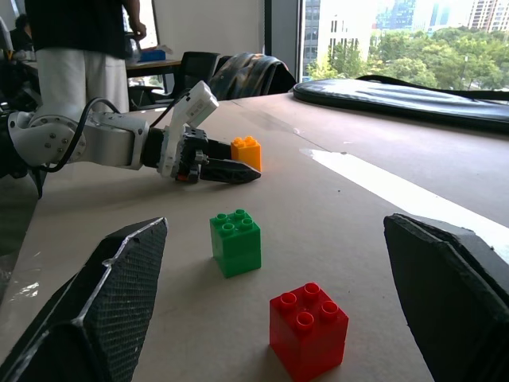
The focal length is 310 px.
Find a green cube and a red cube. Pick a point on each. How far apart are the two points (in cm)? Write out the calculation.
Green cube: at (235, 236), depth ≈ 22.9 cm
Red cube: at (308, 322), depth ≈ 15.7 cm
Gap across the image ≈ 5.2 cm
Depth gap = 22.9 - 15.7 = 7.2 cm
Total distance = sqrt(gap across the image^2 + depth gap^2) = sqrt(5.2^2 + 7.2^2) = 8.9 cm
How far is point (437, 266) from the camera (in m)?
0.071
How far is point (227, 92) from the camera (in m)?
1.143
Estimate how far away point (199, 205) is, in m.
0.336
